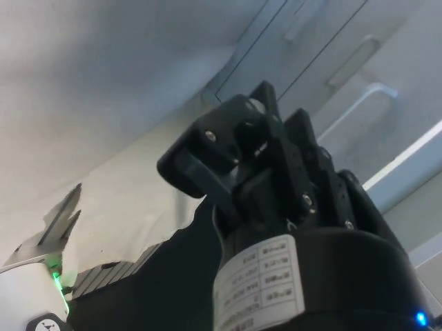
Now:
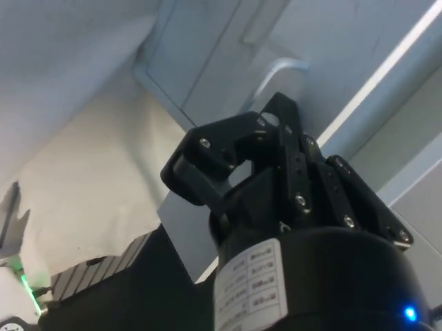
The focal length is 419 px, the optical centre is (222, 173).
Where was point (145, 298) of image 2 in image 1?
[147, 306]
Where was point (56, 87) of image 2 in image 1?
[142, 102]
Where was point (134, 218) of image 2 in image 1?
[155, 228]
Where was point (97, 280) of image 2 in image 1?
[103, 284]
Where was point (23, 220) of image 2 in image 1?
[71, 219]
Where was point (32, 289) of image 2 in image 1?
[62, 287]
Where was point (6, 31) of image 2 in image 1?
[121, 49]
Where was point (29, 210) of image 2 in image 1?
[80, 211]
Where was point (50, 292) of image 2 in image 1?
[72, 291]
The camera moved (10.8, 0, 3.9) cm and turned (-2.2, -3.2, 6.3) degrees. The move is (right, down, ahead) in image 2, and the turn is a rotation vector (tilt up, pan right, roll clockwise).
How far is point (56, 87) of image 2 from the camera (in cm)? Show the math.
Match in image 1: (142, 102)
Lens distortion: small
Corrected for the turn = (142, 102) rotated by (2.2, 3.2, -6.3) degrees = (157, 94)
Parallax in x = 157 − 56 = 101 px
Pixels from centre = 157 − 222 = -65 px
Depth = (focal length × move right − pixels from centre × move ahead) / parallax = (419 × 10.8 − (-65) × 3.9) / 101 = (4525.2 − (-253.5)) / 101 = 4778.7 / 101 = 47.3 cm
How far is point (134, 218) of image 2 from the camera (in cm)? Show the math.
Match in image 1: (155, 228)
Lens distortion: small
Corrected for the turn = (155, 228) rotated by (2.2, 3.2, -6.3) degrees = (184, 217)
Parallax in x = 184 − 134 = 50 px
Pixels from centre = 184 − 222 = -38 px
Depth = (focal length × move right − pixels from centre × move ahead) / parallax = (419 × 10.8 − (-38) × 3.9) / 50 = (4525.2 − (-148.2)) / 50 = 4673.4 / 50 = 93.5 cm
